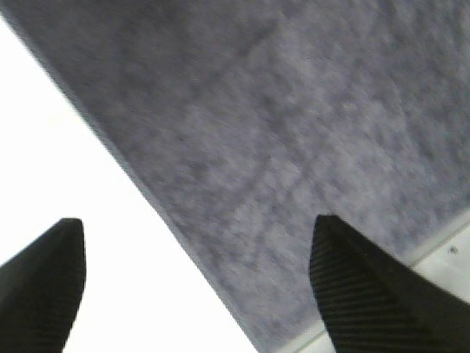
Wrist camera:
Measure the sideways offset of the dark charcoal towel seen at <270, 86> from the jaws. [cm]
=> Right 4.8 cm.
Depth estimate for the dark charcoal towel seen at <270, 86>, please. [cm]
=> ~26.9 cm.
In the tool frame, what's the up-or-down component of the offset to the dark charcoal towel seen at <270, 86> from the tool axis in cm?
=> Up 0.6 cm.
